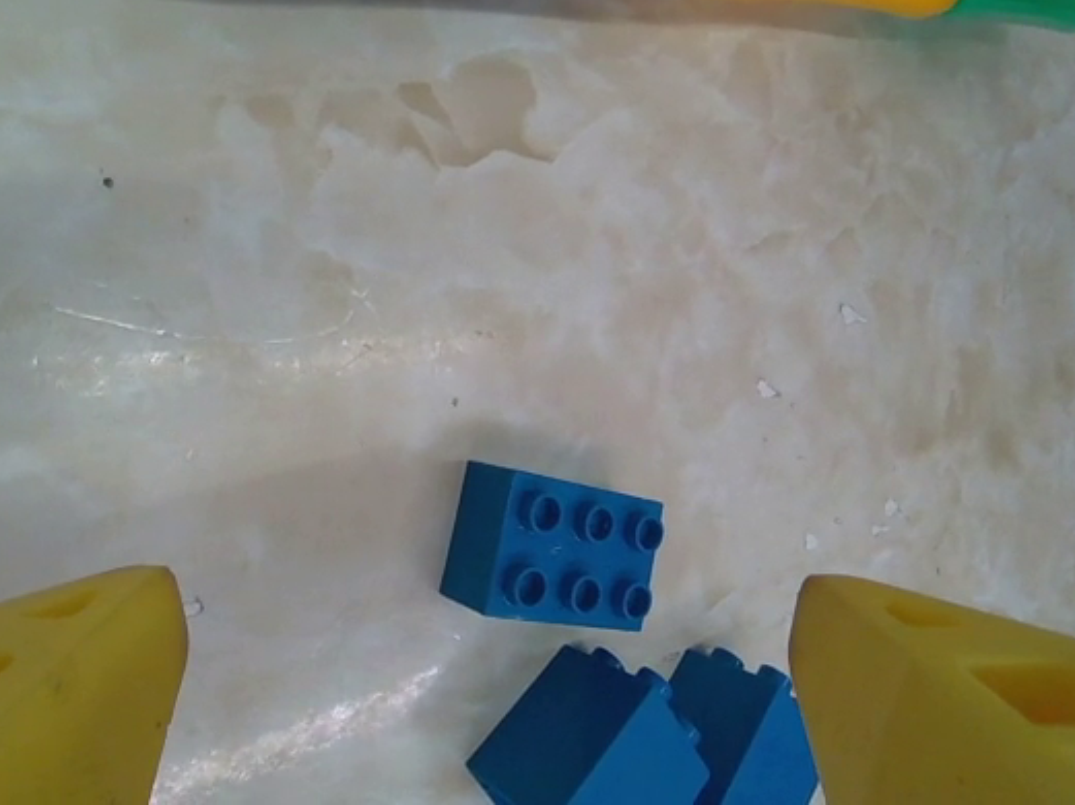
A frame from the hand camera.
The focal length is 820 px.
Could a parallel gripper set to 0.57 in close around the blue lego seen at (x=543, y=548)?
no

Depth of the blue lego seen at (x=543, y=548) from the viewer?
The depth is 18.2 cm.

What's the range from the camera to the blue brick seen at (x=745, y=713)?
Close to 20.7 cm.

